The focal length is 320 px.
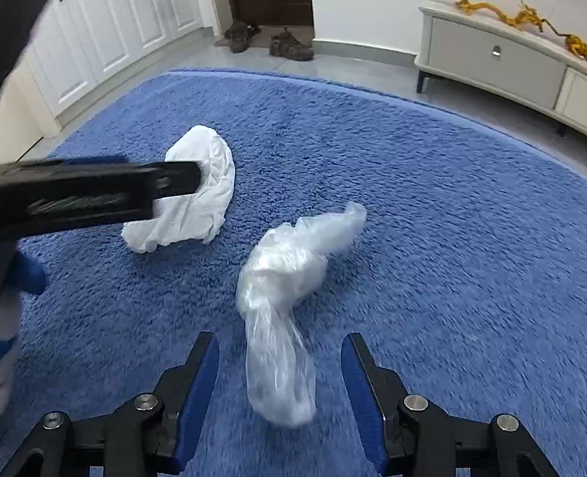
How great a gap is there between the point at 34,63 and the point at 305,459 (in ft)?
6.724

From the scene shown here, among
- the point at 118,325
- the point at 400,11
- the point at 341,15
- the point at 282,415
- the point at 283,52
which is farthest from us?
the point at 283,52

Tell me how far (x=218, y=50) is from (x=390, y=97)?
6.822 ft

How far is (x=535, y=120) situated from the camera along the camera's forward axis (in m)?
1.124

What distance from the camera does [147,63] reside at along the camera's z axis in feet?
6.162

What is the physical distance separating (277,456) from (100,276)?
0.149 metres

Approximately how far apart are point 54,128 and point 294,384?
207.3 centimetres

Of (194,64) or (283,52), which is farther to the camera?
(194,64)

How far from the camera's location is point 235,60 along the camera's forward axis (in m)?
1.702

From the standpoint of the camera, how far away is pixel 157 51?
190.1cm

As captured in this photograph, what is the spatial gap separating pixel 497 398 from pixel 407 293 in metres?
0.072

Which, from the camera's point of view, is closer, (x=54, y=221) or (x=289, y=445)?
(x=54, y=221)

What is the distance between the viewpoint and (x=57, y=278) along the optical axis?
0.178 m

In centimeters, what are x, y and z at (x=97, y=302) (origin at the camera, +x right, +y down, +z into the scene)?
(-11.7, 3.7, 16.4)

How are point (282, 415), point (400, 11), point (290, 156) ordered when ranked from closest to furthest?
point (282, 415) < point (290, 156) < point (400, 11)

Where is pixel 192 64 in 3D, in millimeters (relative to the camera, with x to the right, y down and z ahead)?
(-636, -1136, 1789)

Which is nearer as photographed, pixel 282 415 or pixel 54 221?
pixel 54 221

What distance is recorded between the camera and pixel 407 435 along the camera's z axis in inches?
2.64

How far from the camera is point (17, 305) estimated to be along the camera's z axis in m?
0.107

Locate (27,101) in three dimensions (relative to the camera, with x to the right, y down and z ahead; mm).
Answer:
(-1555, -854, 1289)

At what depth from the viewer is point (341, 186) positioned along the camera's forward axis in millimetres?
205

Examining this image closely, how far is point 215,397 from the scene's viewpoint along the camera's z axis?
12.9 centimetres

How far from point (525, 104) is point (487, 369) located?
1404mm
